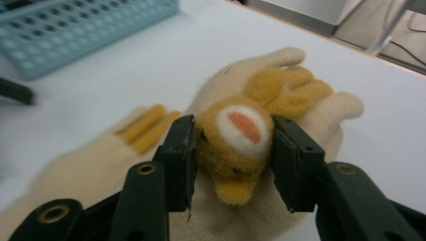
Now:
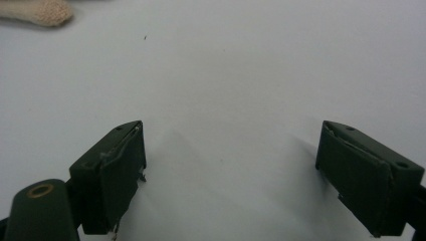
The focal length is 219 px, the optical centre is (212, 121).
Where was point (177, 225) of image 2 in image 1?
out of view
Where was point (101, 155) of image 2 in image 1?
on the gripper
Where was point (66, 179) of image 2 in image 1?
on the gripper
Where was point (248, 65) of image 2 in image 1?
out of view
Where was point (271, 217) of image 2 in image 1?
out of view
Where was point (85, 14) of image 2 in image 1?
hidden
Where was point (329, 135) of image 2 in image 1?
on the gripper
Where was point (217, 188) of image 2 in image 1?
out of view
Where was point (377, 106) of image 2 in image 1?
out of view
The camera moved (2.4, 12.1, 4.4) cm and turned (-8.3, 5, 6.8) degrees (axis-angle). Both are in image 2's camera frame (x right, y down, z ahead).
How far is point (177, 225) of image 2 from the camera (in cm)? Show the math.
Match in image 1: out of view, so can't triangulate
Depth by eye ≈ 8.9 cm
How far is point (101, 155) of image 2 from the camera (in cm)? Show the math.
Match in image 1: it moves with the camera, so can't triangulate
Depth by eye ≈ 6.4 cm
